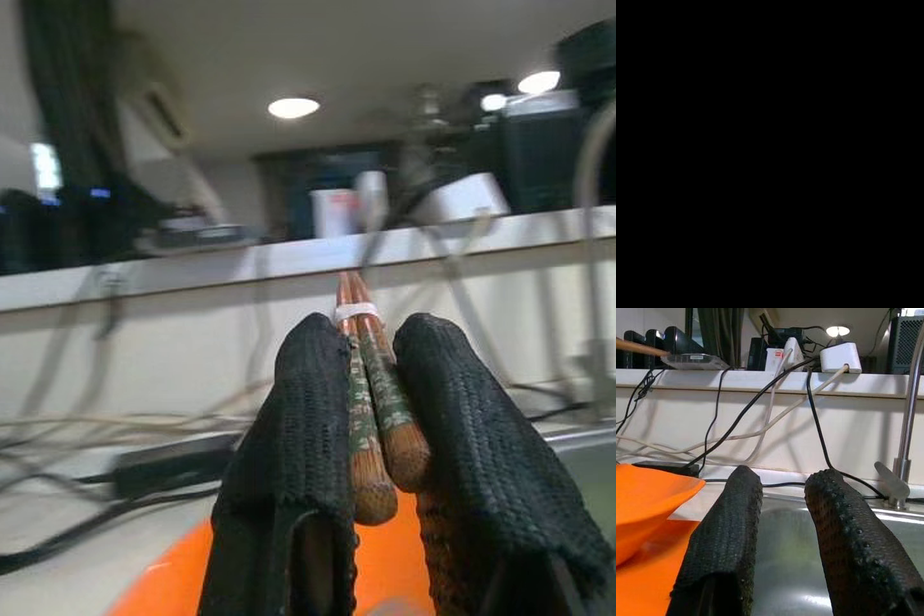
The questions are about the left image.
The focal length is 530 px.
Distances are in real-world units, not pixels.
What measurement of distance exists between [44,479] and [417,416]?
23.48 inches

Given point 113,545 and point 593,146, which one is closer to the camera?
point 113,545

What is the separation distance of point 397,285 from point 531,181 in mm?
261

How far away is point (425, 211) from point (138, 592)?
472 millimetres

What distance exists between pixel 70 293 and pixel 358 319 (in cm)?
51.7

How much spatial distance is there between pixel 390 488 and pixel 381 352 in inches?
1.36

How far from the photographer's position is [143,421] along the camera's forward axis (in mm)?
584

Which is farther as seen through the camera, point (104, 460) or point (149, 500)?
point (104, 460)

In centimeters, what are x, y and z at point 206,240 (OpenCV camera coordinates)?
(-10.3, -6.8, 53.0)

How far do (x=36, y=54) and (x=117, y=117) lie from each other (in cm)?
12.9

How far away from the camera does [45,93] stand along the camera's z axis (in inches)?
28.12

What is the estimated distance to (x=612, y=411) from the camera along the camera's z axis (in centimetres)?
53.6

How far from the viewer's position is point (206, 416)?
0.587 m

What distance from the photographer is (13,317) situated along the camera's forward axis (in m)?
0.591

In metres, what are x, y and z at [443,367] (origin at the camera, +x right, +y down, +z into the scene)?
(0.020, 0.009, 0.075)

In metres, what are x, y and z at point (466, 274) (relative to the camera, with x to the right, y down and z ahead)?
(0.189, -0.039, 0.605)

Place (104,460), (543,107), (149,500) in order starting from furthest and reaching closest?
(543,107) > (104,460) > (149,500)

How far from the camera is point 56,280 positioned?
0.568 metres

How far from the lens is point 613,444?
0.511 m

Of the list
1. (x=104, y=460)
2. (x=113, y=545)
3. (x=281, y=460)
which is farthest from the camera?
(x=104, y=460)

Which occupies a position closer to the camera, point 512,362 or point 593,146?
point 593,146

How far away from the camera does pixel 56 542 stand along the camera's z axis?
432 mm

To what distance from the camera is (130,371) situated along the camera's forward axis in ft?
1.960
